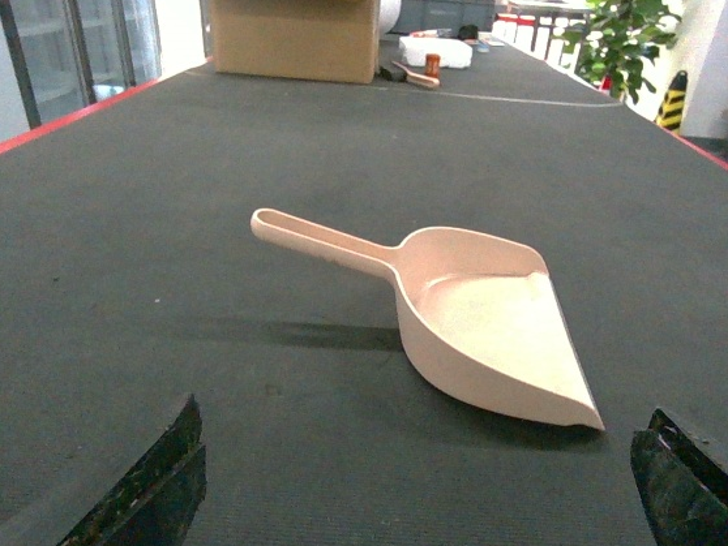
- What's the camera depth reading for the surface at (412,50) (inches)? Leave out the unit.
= 74
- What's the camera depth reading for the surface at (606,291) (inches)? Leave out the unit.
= 21
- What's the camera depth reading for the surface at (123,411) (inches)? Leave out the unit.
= 15
